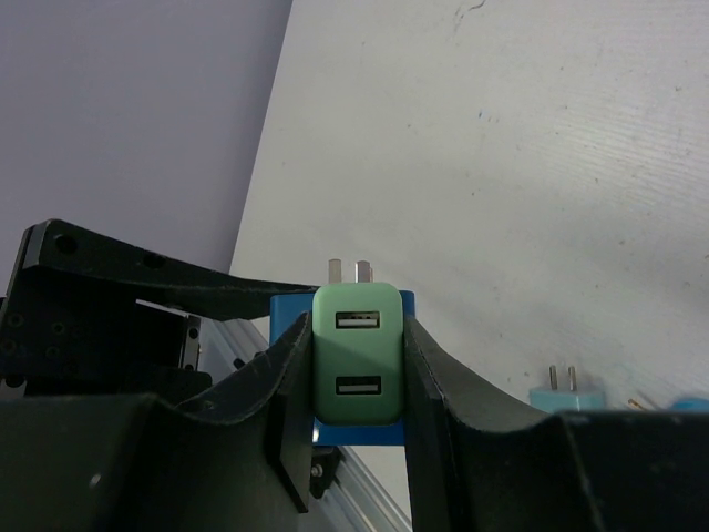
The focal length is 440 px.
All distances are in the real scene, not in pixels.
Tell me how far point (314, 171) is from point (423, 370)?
454mm

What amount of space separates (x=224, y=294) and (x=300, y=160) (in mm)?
377

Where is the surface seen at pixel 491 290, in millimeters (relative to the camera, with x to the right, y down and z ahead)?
(99, 14, 337)

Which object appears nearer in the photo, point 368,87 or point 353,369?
point 353,369

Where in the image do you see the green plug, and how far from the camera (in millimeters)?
[357,353], 117 millimeters

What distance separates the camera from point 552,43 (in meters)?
0.303

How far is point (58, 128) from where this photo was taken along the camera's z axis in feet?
1.665

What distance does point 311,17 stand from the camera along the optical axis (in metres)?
0.528

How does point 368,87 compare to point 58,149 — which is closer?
point 368,87

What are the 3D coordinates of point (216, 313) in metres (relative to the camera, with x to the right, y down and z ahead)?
(-0.073, 0.020, 0.217)

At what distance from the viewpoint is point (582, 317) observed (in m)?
0.285

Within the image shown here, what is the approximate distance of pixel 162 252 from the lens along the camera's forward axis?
25.50 inches

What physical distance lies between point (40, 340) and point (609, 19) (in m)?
0.358

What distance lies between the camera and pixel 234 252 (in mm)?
679

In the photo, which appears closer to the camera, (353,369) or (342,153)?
(353,369)

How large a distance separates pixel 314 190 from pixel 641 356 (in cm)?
37.5

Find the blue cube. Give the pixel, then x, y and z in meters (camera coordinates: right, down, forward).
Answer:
[290,308], at (-0.029, 0.014, 0.176)

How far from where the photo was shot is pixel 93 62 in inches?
19.66

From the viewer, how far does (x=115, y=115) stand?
536mm
